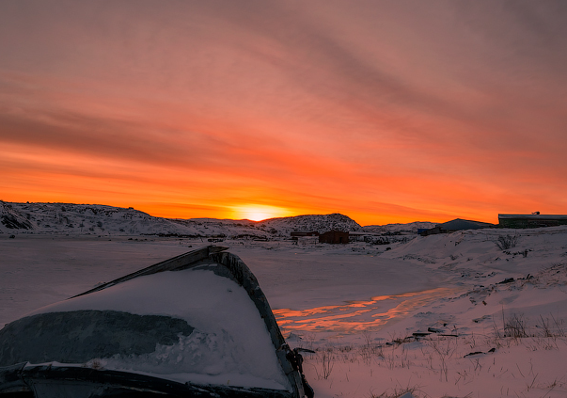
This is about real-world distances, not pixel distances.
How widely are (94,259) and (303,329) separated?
19422 millimetres

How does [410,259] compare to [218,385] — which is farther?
[410,259]

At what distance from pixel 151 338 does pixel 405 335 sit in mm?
6948

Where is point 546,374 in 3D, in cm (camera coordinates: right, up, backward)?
(310, -207, -483)

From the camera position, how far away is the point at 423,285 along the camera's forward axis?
1936cm

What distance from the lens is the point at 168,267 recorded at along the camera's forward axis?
511 centimetres

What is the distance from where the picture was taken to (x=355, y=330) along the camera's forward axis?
418 inches

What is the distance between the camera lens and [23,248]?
31.1 meters

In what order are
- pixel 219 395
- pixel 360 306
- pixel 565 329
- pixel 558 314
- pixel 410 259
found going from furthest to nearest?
pixel 410 259 > pixel 360 306 > pixel 558 314 > pixel 565 329 > pixel 219 395

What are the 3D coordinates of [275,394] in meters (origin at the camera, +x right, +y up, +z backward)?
(-0.04, -1.63, -3.66)

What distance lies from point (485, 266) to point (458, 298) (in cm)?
1151

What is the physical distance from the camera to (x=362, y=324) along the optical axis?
1141 centimetres

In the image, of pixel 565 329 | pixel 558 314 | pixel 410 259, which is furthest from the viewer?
pixel 410 259

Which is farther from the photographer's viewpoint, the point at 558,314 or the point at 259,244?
the point at 259,244

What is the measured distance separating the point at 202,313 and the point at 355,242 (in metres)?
61.3

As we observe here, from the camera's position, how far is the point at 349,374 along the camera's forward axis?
584 centimetres

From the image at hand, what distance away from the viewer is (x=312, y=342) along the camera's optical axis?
915 cm

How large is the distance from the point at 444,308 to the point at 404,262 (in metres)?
18.7

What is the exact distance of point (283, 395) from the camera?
12.0ft

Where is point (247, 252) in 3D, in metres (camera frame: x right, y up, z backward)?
(-2.73, -4.49, -36.47)

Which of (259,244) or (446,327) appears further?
(259,244)

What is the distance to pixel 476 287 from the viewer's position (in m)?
16.6

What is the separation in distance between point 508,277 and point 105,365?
19.6 meters
